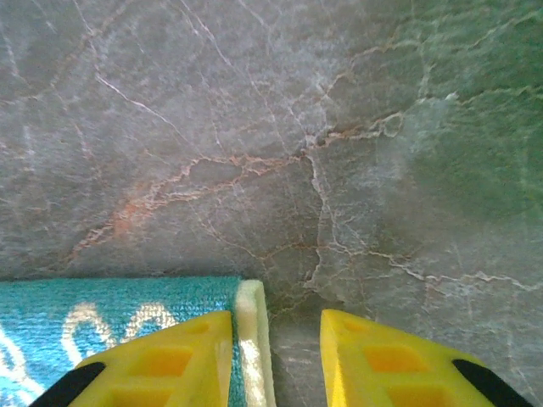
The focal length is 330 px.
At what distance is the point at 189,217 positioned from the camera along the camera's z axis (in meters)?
0.104

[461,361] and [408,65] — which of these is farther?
[408,65]

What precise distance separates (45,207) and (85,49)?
5.4 centimetres

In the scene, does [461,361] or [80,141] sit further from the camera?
[80,141]

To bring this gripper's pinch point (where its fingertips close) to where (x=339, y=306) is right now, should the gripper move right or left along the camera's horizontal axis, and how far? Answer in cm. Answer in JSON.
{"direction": "right", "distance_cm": 1.9}

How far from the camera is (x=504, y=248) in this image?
89 mm

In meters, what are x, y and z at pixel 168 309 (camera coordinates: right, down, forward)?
(-0.032, 0.033, 0.099)

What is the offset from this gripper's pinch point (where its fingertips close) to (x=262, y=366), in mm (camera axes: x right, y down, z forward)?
(-4, 15, 6)

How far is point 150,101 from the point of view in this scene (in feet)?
0.333

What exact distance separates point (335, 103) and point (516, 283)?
0.070m

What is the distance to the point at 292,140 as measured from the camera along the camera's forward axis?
9.6 centimetres

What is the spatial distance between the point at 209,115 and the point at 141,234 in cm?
4.5

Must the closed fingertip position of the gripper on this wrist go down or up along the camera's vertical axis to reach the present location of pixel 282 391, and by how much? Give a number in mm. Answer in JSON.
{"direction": "down", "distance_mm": 26}

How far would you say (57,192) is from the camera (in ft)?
0.366

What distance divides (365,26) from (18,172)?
121mm

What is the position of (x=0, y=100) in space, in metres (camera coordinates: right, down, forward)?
(-0.093, -0.034, 0.111)

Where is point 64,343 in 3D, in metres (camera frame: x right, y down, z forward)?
(-0.067, 0.046, 0.105)

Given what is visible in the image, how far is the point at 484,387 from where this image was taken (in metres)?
0.056

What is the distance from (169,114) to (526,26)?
9.8cm

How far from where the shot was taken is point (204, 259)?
10.5 centimetres

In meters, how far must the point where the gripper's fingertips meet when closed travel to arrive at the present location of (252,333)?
0.008

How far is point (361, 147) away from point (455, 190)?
0.028 meters

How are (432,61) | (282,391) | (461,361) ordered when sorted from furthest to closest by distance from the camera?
(282,391) → (432,61) → (461,361)

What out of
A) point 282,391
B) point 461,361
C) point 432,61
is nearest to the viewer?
point 461,361

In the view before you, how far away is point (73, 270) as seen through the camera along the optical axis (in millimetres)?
115

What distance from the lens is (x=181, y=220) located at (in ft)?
0.344
